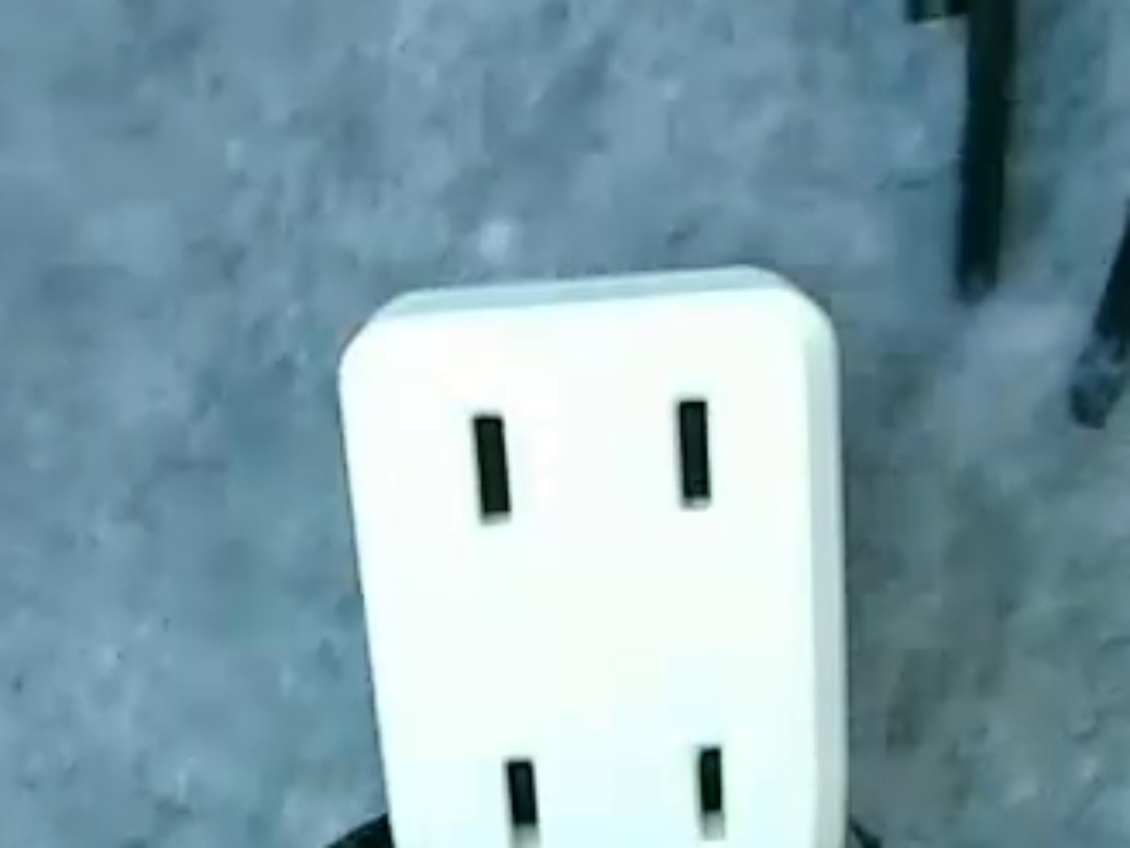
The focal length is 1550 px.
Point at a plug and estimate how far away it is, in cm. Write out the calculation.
Pixel: (592, 461)
Edges: (376, 699), (842, 665)
Span in the image = √((842 - 376)² + (699 - 665)²) = 467 px
True span ≈ 3.3 cm
Distance = focal length · true span / span in the image = 1550 · 3.3 / 467 = 11.0 cm
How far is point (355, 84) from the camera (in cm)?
11.3
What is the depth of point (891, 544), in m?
0.130
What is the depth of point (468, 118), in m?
0.114
